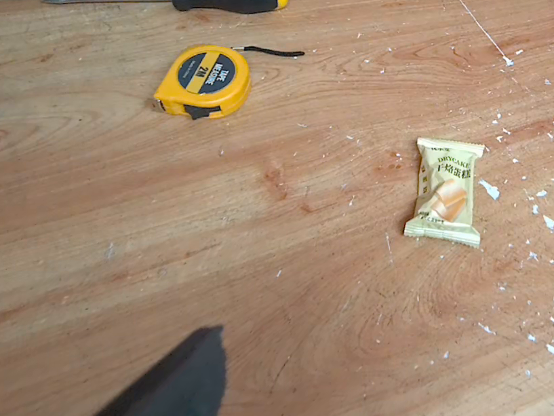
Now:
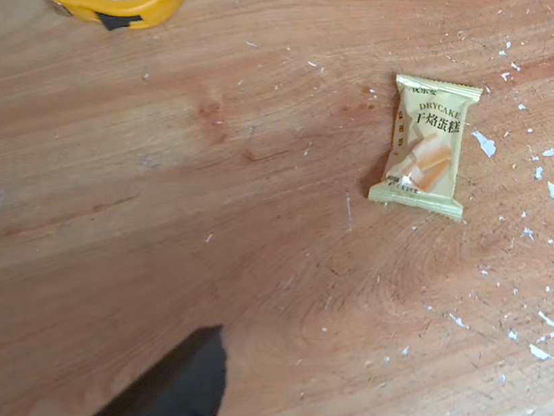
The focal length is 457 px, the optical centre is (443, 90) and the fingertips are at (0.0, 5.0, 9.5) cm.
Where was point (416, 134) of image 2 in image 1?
[438, 180]
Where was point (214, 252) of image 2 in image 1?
[283, 284]
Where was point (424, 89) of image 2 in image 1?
[440, 148]
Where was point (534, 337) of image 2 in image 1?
[549, 338]
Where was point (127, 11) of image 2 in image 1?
[211, 103]
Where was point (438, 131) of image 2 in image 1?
[454, 177]
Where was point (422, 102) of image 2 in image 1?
[439, 156]
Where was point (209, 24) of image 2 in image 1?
[268, 113]
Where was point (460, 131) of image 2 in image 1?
[471, 178]
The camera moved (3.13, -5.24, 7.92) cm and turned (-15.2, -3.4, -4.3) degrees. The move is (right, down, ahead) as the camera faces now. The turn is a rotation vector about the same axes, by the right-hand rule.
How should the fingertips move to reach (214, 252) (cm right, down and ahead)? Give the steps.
Same point in image 1: (283, 284)
Lens distortion: small
With the camera's turn undone = (283, 284) rotated by (15.2, 3.4, 4.3) degrees = (314, 140)
Shift in y = 140 − 252 = -112 px
Pixels from centre = 140 − 90 = 50 px
Depth = (focal length × move down − pixels from centre × move ahead) ÷ shift = (457 × (-5.24) − 50 × 7.92) ÷ (-112) = (-2394.68 − 396) ÷ (-112) = -2790.68 ÷ (-112) = 24.9 cm
Right of the camera ≈ -12.5 cm
Down from the camera ≈ 8.3 cm
Offset = (right, down, depth) − fingertips = (-12.5, 8.3, 24.9) − (0.0, 5.0, 9.5) = (-12.5, 3.3, 15.4) cm
Is that point where the fingertips would close? no
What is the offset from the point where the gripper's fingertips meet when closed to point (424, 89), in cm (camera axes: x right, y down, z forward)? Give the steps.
Same point in image 1: (440, 148)
Lens distortion: small, but non-square pixels can throw off triangulation
Depth by eye ≈ 27.9 cm
Right of the camera = (x − centre x) × depth ÷ focal length = (424 − 443) × 27.9 ÷ 457 = -1.2 cm
Down from the camera = (y − centre y) × depth ÷ focal length = (89 − 90) × 27.9 ÷ 457 = -0.1 cm
Offset = (right, down, depth) − fingertips = (-1.2, -0.1, 27.9) − (0.0, 5.0, 9.5) = (-1.2, -5.1, 18.4) cm
Is that point where the fingertips would close? no
